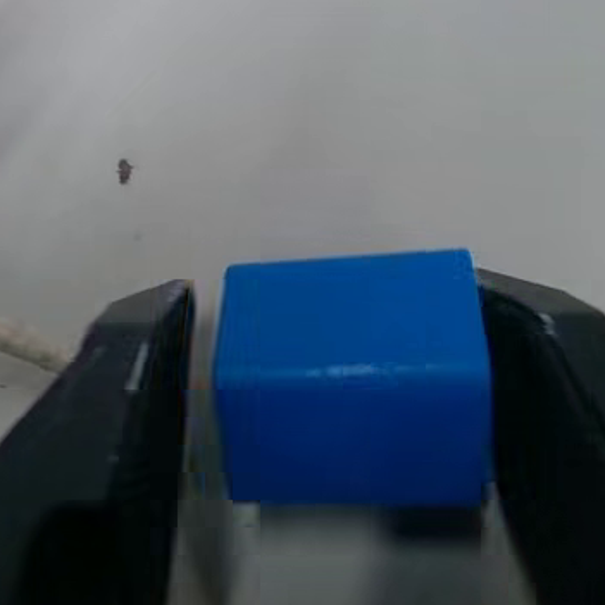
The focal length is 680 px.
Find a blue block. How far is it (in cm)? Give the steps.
Pixel: (352, 373)
Edges: (214, 380), (490, 380)
Apparent size = 490 − 214 = 276 px
True size ≈ 3.1 cm
Distance = focal length × true size ÷ apparent size = 680 × 3.1 ÷ 276 = 7.6 cm
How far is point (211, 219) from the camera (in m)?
0.122
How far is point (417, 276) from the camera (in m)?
0.085
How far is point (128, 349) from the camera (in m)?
0.077
